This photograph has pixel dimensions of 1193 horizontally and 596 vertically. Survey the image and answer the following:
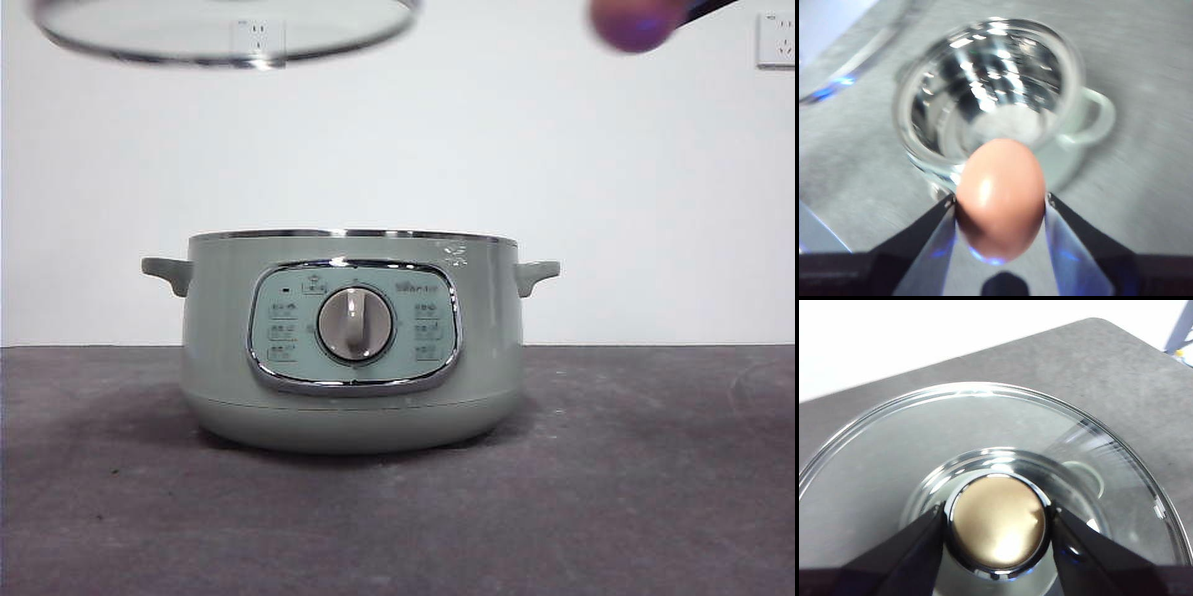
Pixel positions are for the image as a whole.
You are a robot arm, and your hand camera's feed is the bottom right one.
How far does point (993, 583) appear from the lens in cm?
16.2

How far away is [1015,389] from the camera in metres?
0.255

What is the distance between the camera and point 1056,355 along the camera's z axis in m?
0.808

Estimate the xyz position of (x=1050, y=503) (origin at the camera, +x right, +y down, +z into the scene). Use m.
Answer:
(0.027, 0.028, 0.147)

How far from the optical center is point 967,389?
0.892ft

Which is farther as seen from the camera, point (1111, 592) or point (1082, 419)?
point (1082, 419)

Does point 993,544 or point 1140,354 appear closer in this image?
point 993,544

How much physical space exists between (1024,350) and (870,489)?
537mm

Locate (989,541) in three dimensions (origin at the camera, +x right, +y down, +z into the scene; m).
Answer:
(-0.003, 0.042, 0.133)

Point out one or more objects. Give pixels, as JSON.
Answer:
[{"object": "glass dome", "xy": [882, 457]}]

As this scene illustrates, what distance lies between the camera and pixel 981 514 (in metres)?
0.139

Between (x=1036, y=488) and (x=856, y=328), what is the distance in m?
0.609

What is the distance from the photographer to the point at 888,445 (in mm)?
536

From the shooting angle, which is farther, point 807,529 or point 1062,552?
point 807,529

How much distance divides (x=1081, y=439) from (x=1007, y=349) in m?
0.603

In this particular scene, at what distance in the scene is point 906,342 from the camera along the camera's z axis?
0.688 m

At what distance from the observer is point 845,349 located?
0.625 metres

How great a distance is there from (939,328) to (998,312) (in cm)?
16.1
